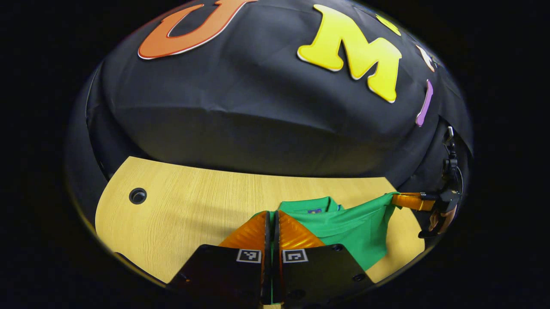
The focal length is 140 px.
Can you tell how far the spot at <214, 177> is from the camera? 313 millimetres
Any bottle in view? No
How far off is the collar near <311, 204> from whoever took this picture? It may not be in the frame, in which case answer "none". 305 millimetres
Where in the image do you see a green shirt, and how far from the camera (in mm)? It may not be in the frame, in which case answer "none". <348, 225>, 251 millimetres
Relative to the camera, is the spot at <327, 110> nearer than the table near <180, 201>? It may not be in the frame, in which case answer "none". No
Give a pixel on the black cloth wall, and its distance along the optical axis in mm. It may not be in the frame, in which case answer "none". <258, 111>, 266 millimetres
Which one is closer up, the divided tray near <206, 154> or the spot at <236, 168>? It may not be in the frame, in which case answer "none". none
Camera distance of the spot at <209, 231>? 193 millimetres
